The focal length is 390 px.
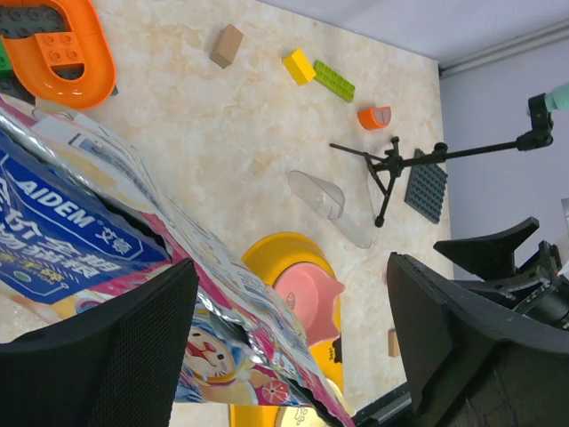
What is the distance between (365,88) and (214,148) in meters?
0.36

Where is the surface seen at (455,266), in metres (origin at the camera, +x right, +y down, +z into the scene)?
(0.424, 0.131, 0.935)

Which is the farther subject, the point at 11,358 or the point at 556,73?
the point at 556,73

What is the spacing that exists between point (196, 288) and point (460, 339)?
9.2 cm

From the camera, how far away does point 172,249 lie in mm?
185

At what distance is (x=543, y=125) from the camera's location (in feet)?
1.62

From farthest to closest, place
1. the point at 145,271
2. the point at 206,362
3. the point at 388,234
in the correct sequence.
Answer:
the point at 388,234, the point at 206,362, the point at 145,271

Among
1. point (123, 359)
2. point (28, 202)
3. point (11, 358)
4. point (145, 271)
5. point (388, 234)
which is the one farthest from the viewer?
point (388, 234)

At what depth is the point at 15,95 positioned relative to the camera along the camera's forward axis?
0.39 m

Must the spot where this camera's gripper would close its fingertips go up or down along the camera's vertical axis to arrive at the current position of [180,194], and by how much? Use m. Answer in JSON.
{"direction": "up", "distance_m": 0.044}

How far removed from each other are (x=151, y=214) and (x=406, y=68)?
797 millimetres

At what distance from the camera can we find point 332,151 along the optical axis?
2.224ft

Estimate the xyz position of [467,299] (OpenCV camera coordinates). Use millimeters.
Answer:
(47, 22, 96)

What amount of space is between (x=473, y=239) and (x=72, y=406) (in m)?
0.50

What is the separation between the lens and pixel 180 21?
0.51 m

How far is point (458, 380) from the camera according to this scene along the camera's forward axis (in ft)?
0.29

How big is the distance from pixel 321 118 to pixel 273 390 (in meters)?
0.48

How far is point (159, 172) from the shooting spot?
1.598ft

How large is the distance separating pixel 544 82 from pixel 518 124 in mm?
98

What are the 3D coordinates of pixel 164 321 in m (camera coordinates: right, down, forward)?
(-0.034, 0.031, 0.110)

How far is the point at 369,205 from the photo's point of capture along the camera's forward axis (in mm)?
736

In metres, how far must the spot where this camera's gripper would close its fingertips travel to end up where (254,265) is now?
0.41

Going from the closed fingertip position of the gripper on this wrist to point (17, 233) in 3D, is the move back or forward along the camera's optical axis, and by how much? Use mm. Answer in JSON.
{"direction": "forward", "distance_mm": 56}

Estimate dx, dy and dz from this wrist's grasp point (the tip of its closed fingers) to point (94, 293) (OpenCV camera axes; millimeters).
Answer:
(-130, 33, 107)

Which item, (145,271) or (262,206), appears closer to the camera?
(145,271)

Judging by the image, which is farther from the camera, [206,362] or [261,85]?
[261,85]

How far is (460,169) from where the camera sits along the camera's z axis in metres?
0.95
